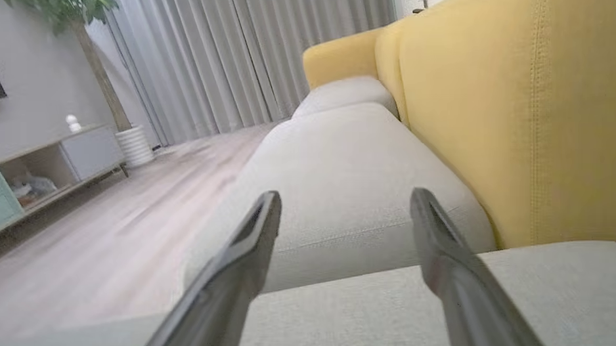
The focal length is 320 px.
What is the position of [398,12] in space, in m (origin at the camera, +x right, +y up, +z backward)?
(0.816, 1.454, -2.858)

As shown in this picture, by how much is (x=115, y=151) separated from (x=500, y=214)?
9.943 feet

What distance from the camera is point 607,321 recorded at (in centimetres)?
23.1

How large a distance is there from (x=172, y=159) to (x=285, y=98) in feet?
4.286

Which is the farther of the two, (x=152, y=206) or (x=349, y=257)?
(x=152, y=206)

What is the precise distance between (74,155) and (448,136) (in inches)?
103.70

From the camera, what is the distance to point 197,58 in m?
3.564

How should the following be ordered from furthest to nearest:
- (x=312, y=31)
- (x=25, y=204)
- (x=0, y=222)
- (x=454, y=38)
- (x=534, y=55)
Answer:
(x=312, y=31) > (x=25, y=204) > (x=0, y=222) > (x=454, y=38) > (x=534, y=55)

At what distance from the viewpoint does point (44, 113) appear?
8.883 feet

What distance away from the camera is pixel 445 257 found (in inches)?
3.01

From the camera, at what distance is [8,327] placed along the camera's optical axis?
1225mm

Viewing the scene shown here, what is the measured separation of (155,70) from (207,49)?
63.8 cm

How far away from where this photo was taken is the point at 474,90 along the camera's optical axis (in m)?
0.524

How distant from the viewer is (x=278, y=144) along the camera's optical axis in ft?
3.568

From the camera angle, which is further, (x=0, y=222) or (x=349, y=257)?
(x=0, y=222)

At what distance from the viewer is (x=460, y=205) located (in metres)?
0.533

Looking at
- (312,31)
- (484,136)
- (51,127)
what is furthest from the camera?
(312,31)

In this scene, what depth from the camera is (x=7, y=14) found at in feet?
8.366

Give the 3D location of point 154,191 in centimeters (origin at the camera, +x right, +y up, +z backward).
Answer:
(-104.6, -12.6, -232.4)

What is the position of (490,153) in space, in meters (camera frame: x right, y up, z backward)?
(0.295, 0.032, -0.495)

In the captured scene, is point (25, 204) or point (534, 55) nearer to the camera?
point (534, 55)

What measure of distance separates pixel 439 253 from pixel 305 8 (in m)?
3.591

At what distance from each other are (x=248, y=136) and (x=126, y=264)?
6.451 feet
